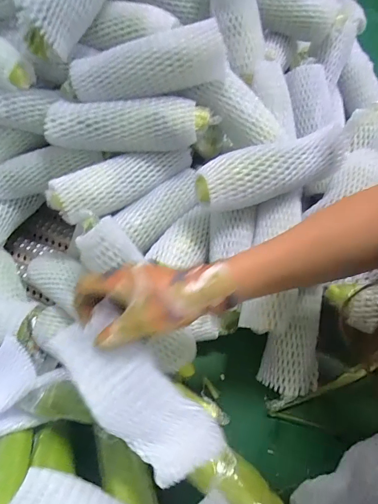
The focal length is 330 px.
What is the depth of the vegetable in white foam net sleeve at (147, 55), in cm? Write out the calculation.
Endpoints: (72, 87), (224, 46)
Actual size ≈ 21.3 cm
Size in the image = sqrt((224 - 72)^2 + (87 - 46)^2) = 157 px
Distance from the camera = focal length * actual size / size in the image = 330 * 21.3 / 157 = 44.8 cm
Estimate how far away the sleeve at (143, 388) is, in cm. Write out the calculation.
Endpoints: (70, 325), (197, 466)
Actual size ≈ 18.2 cm
Size in the image = sqrt((197 - 70)^2 + (466 - 325)^2) = 190 px
Distance from the camera = focal length * actual size / size in the image = 330 * 18.2 / 190 = 31.6 cm
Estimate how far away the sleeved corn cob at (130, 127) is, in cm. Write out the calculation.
Endpoints: (44, 121), (218, 121)
Actual size ≈ 24.7 cm
Size in the image = 218 - 44 = 174 px
Distance from the camera = focal length * actual size / size in the image = 330 * 24.7 / 174 = 46.8 cm
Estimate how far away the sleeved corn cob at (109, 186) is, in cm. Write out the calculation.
Endpoints: (47, 205), (190, 152)
Actual size ≈ 22.0 cm
Size in the image = sqrt((190 - 47)^2 + (205 - 152)^2) = 153 px
Distance from the camera = focal length * actual size / size in the image = 330 * 22.0 / 153 = 47.5 cm
